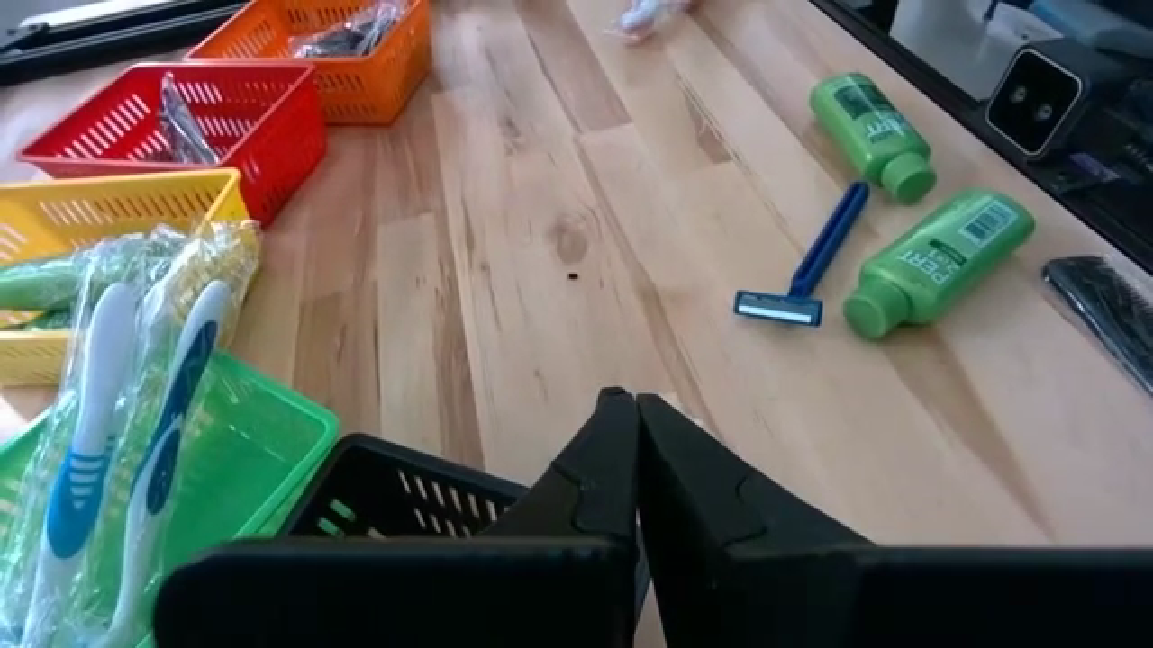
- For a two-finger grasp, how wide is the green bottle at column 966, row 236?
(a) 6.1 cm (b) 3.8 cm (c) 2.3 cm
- b
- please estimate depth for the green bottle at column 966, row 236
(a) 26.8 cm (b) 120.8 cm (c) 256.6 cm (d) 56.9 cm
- a
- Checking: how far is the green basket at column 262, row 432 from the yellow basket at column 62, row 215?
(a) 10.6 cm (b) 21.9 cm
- b
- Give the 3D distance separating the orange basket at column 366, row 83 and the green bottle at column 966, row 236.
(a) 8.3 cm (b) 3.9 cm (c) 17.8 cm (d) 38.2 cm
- d
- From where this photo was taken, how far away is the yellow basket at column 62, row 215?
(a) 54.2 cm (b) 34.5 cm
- b
